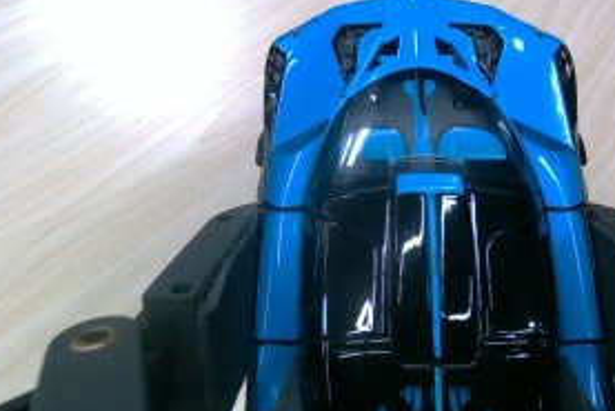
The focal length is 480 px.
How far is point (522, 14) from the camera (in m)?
0.278
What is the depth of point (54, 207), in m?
0.193
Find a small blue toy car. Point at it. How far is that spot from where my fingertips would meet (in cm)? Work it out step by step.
Where the fingertips would meet: at (414, 236), depth ≈ 11.4 cm
Small blue toy car: at (427, 367), depth ≈ 7.5 cm
Forward = object depth - fingertip depth = 7.5 - 11.4 = -3.9 cm
Right of the fingertips ≈ -0.1 cm
Down from the fingertips ≈ 1.8 cm
Distance = sqrt(forward^2 + right^2 + down^2) = sqrt((-3.9)^2 + (-0.1)^2 + 1.8^2) = 4.3 cm
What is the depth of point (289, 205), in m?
0.084
